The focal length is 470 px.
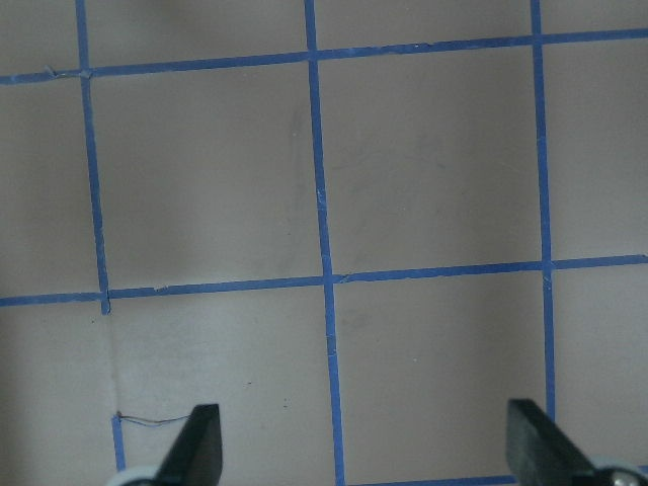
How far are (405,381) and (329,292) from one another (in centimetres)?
13.0

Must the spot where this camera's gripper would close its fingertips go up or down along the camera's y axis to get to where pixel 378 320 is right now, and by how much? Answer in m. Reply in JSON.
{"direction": "down", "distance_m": 0.027}

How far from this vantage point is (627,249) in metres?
0.508

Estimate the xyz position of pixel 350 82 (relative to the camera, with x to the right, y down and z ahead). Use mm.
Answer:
(26, -170, 498)

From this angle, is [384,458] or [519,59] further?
[384,458]

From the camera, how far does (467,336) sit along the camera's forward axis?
0.516 m

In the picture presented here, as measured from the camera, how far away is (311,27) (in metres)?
0.494

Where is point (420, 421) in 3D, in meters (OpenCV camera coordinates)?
(0.105, 0.199, 0.523)

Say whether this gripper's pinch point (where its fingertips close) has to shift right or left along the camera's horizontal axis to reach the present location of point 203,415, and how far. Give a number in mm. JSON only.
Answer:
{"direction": "left", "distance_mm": 47}

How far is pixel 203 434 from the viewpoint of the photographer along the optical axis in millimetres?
126

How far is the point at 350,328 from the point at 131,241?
25.7 cm

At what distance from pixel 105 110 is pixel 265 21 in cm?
19.4

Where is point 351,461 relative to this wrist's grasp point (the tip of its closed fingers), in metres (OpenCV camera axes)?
(0.017, 0.187, 0.367)

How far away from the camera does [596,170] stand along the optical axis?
1.648 feet

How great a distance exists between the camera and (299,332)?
1.696 ft

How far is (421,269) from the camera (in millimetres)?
511

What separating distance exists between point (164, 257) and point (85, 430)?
21.7cm

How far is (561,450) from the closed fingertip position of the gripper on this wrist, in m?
0.065

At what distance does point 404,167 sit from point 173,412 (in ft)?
1.216

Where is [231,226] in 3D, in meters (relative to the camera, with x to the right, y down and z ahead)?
(-0.103, -0.018, 0.509)

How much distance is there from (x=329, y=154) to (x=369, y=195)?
0.061 meters

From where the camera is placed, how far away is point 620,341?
1.690 ft

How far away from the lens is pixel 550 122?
0.499 m
